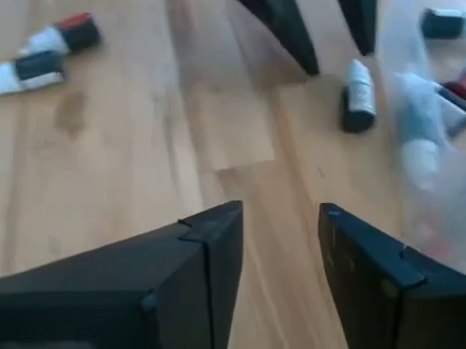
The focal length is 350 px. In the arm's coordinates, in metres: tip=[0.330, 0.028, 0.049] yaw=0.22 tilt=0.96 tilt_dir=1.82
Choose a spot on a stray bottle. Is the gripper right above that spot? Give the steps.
Stray bottle: at (32, 71)
Where the gripper would land: (281, 271)
Gap right in the picture ≈ -0.140 m
Gap up in the picture ≈ 0.107 m
Picture right, in the arm's axes = (cos(yaw), sin(yaw)) = (cos(0.22), sin(0.22)) = (0.976, 0.218)
Picture up, in the arm's axes = (-sin(yaw), cos(yaw)) = (-0.218, 0.976)
Move = gap right · picture right + gap up · picture up = -0.140 · (0.976, 0.218) + 0.107 · (-0.218, 0.976) = (-0.160, 0.074) m
New position = tip + move = (0.330, 0.028) + (-0.160, 0.074) = (0.170, 0.102) m
Length of the move = √((-0.160)² + 0.074²) = 0.176 m
Lined up (within 0.02 m)? 0.176 ≥ 0.02, so no
